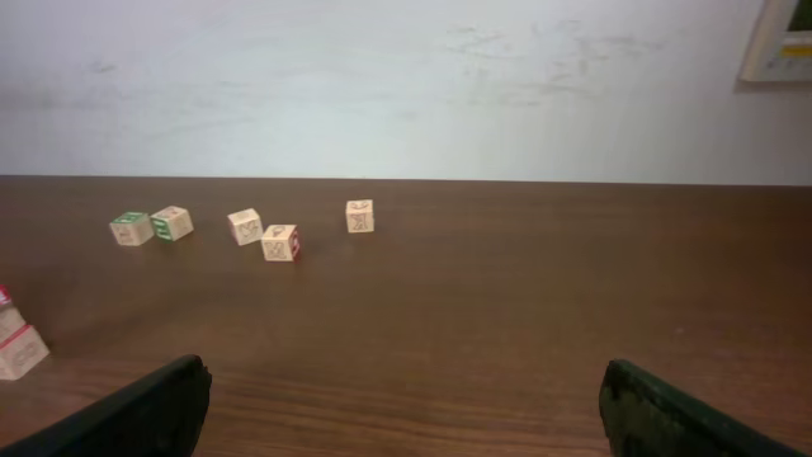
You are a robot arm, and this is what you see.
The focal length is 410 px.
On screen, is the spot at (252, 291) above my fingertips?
yes

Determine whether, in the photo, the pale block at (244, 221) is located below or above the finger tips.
above

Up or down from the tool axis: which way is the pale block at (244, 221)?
down

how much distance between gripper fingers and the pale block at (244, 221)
42.2 centimeters

